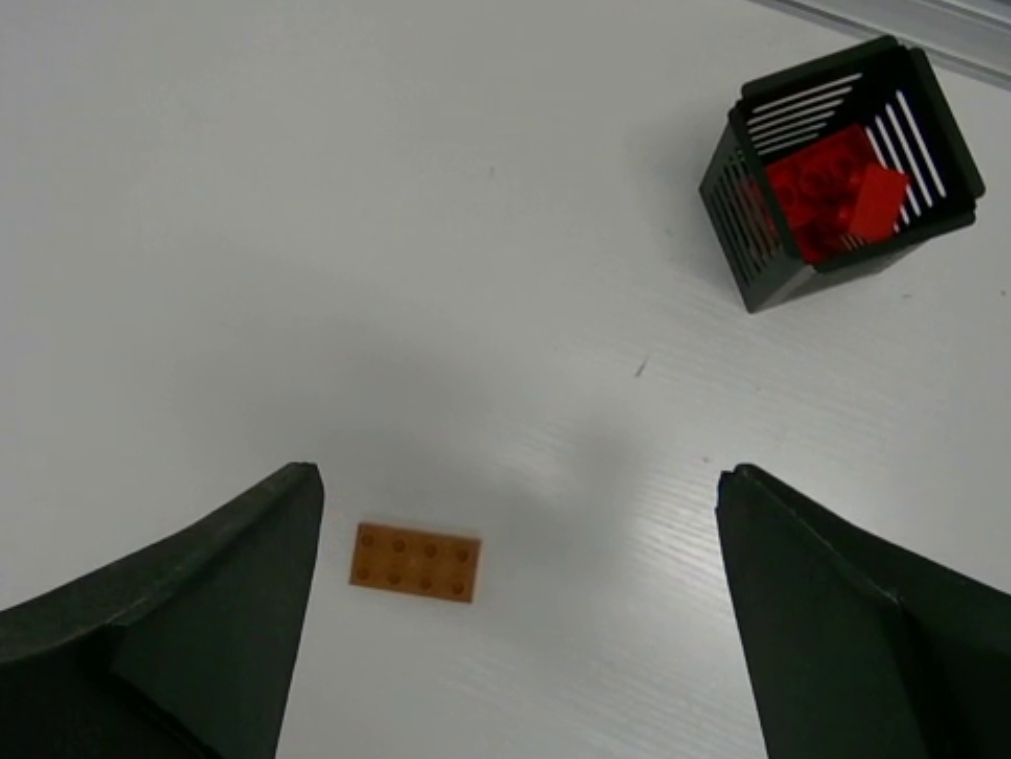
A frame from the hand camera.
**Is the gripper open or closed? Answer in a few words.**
Open, jaws wide apart

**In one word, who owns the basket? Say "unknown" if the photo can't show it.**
Unknown

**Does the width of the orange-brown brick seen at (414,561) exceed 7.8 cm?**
No.

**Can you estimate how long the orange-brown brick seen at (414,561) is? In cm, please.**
6.5

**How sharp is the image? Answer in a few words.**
Slightly soft and grainy

